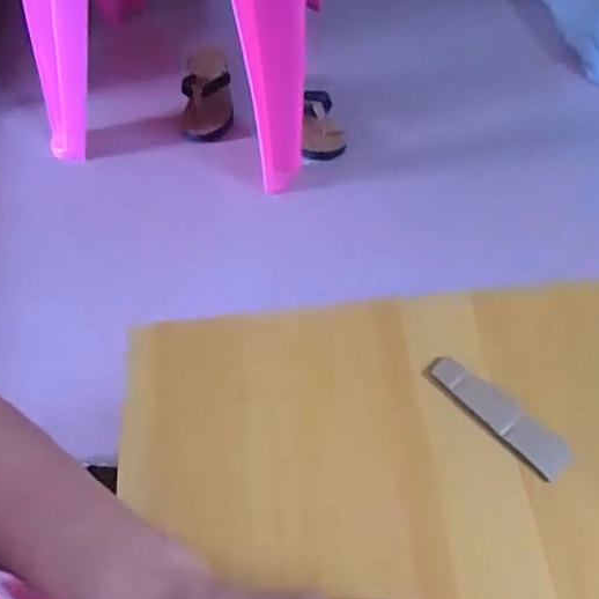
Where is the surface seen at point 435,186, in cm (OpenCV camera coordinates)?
(24.7, -20.3, 121.4)

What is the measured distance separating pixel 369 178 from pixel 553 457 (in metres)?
0.90

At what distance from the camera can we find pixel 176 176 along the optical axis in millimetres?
1272

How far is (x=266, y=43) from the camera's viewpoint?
3.469 ft

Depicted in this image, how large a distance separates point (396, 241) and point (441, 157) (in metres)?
0.18

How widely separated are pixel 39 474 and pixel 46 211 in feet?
4.06

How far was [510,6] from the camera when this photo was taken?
134.0 cm

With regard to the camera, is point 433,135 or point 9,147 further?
point 9,147

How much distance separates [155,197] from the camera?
4.357 feet

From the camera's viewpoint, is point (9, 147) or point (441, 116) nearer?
point (441, 116)

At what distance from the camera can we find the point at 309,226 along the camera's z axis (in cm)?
126.3

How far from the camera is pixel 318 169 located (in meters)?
1.18

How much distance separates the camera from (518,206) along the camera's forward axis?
1.24m

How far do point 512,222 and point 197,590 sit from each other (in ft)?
3.70

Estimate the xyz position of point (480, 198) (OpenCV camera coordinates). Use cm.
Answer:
(33.4, -18.4, 123.3)

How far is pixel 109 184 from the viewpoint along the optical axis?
1.35 metres

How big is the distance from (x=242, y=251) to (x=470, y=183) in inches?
18.19

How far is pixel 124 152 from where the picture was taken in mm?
1247

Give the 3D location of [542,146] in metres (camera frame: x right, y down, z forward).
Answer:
(0.440, -0.274, 1.214)

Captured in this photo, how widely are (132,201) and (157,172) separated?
4.40 inches
